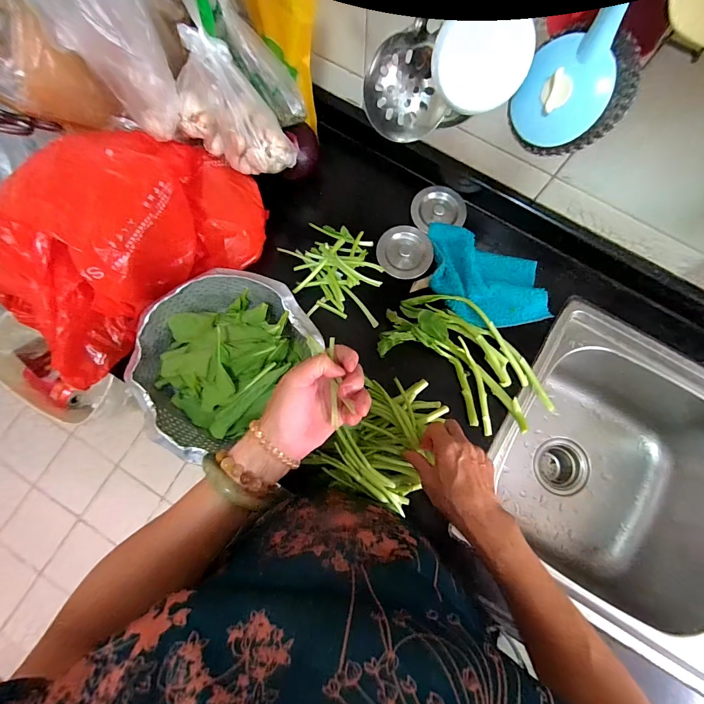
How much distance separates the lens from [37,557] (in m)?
1.373

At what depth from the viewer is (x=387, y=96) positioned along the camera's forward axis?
0.304 meters

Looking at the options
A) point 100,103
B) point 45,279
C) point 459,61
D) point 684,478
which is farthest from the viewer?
point 684,478

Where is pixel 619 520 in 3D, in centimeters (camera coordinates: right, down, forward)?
(54.0, 34.1, 74.2)

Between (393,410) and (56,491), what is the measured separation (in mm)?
1486

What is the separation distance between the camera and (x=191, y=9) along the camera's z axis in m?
0.362

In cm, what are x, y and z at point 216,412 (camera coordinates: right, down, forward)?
(-17.2, 7.7, 46.6)

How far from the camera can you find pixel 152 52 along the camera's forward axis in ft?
1.254

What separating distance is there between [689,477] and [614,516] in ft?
0.499

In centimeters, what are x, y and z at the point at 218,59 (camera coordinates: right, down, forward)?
(-14.4, -31.4, 39.5)

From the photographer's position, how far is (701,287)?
0.544 metres

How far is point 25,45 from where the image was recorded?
395mm

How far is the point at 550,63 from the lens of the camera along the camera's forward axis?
0.844 ft

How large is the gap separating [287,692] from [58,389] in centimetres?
74.1

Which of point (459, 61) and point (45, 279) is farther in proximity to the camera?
point (45, 279)

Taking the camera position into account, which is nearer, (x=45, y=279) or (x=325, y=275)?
(x=45, y=279)

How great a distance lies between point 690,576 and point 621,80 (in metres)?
0.774

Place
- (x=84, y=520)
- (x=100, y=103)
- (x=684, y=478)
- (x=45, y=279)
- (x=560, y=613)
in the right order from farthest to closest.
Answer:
1. (x=84, y=520)
2. (x=684, y=478)
3. (x=100, y=103)
4. (x=45, y=279)
5. (x=560, y=613)

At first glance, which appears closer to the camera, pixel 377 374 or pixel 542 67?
pixel 542 67

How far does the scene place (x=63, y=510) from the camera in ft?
4.434

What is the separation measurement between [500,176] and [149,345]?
0.569 metres

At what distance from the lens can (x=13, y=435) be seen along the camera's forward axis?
1.365 m

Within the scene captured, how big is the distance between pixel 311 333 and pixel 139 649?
347 mm
